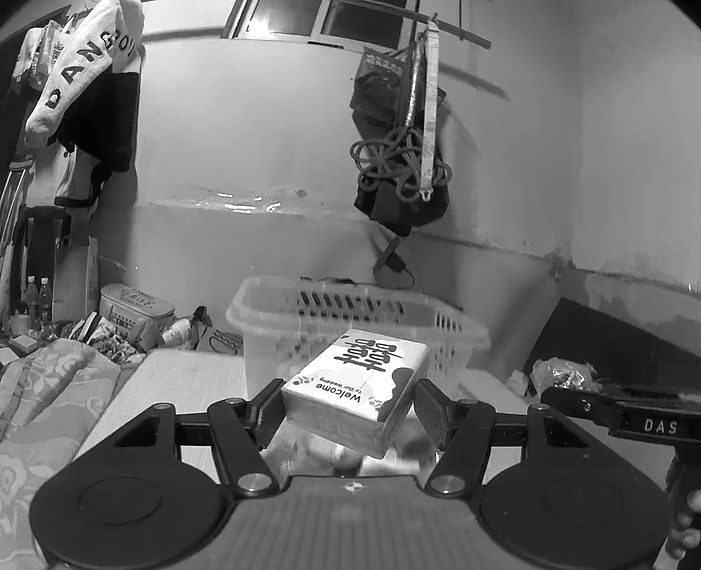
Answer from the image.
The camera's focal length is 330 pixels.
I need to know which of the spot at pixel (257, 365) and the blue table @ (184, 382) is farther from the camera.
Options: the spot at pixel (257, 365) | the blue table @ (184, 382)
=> the blue table @ (184, 382)
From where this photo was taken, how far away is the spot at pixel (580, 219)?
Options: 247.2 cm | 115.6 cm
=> 115.6 cm
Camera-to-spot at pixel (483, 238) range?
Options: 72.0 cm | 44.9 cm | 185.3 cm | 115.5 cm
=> 115.5 cm
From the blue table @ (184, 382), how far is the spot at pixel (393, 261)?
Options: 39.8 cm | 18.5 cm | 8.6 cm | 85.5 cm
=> 85.5 cm
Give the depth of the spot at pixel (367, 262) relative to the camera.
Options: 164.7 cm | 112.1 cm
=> 112.1 cm
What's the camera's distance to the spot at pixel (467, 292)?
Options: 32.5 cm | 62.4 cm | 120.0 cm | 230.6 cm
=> 120.0 cm
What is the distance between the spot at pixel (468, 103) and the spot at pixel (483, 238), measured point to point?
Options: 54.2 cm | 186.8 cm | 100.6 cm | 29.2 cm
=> 54.2 cm
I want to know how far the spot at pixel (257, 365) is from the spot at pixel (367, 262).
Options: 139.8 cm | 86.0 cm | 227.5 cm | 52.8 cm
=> 86.0 cm
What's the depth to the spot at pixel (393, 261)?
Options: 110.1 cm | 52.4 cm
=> 110.1 cm
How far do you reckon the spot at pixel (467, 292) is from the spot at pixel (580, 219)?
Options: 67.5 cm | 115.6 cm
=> 67.5 cm
